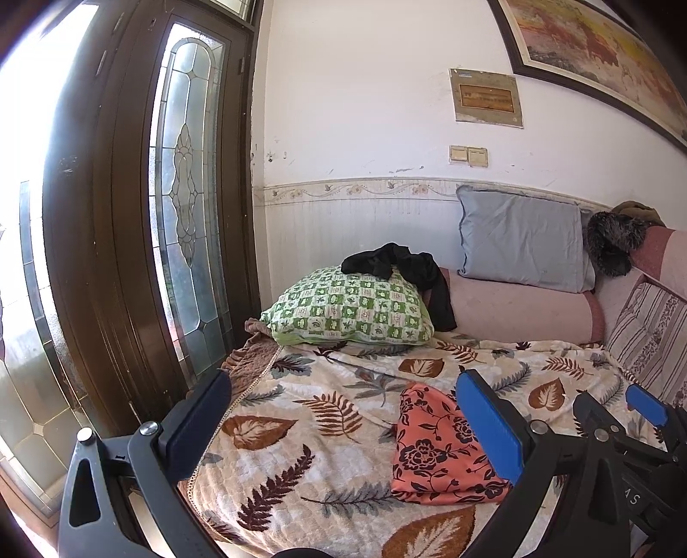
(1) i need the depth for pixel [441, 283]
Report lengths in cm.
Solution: 89.4 centimeters.
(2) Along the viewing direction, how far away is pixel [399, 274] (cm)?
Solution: 91.9 centimeters.
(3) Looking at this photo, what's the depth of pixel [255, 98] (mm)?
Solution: 1055 millimeters.
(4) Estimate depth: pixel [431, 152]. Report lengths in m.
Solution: 0.972 meters.
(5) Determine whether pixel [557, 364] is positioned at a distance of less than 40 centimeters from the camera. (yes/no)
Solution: No.
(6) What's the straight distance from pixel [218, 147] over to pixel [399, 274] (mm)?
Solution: 962 millimeters.
